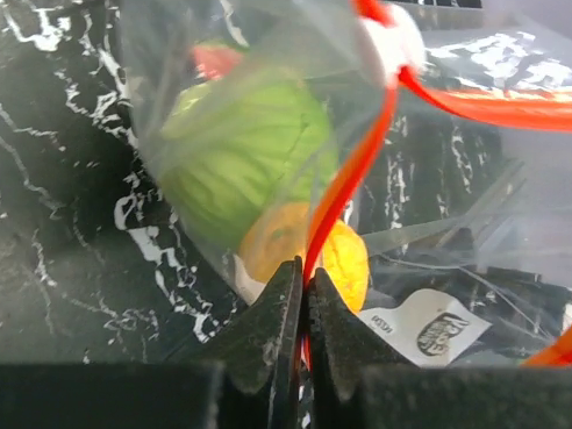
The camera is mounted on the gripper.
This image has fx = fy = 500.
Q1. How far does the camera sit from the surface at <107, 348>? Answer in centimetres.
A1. 32.0 cm

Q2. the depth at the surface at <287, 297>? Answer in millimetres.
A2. 112 mm

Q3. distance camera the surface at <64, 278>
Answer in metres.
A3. 0.298 m

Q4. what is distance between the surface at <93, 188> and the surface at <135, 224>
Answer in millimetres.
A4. 36 mm

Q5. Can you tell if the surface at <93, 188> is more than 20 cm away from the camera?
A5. yes

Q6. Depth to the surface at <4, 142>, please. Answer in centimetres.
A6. 27.0 cm

